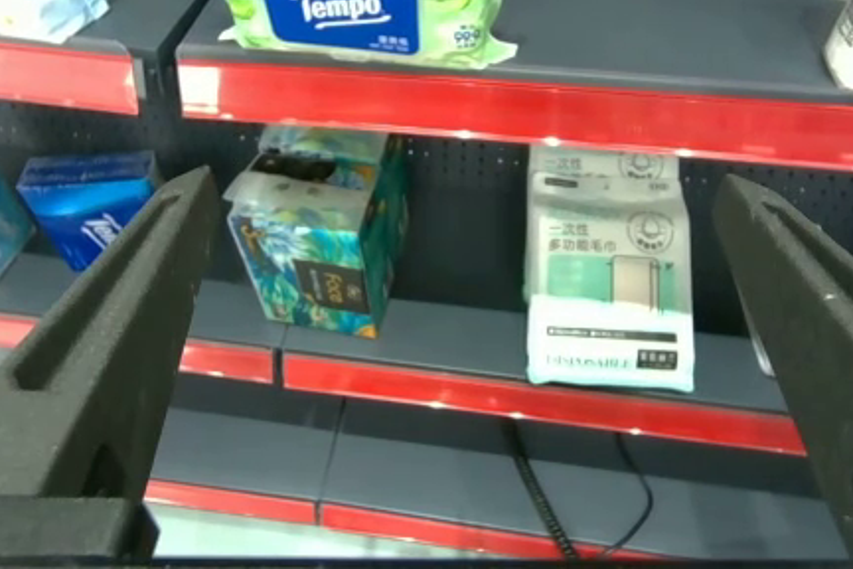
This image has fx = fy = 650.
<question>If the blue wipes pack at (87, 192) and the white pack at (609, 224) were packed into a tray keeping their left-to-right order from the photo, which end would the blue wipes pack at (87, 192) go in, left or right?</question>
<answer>left</answer>
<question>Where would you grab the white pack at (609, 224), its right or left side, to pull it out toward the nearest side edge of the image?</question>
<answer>right</answer>
